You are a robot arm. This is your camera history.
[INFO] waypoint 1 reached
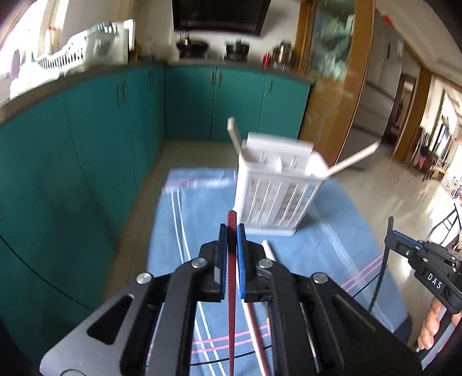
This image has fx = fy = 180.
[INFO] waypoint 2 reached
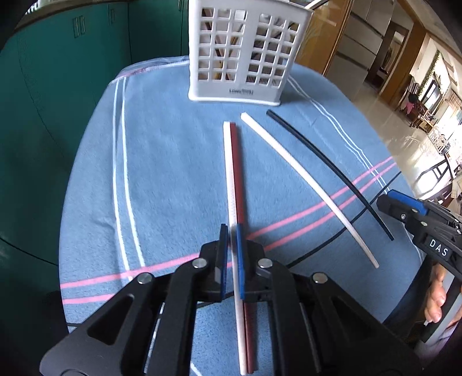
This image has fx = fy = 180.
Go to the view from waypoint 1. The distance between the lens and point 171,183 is 42.8 cm.
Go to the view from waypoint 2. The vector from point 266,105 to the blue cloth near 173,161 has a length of 16.4 cm.
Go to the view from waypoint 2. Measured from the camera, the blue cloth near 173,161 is 16.5 cm away.
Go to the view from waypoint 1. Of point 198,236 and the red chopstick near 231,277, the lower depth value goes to the red chopstick near 231,277.
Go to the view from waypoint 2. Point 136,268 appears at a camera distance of 10.7 cm.
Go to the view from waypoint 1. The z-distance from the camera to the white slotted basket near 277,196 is 28.3 cm.
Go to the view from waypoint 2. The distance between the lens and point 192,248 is 12.5 cm.
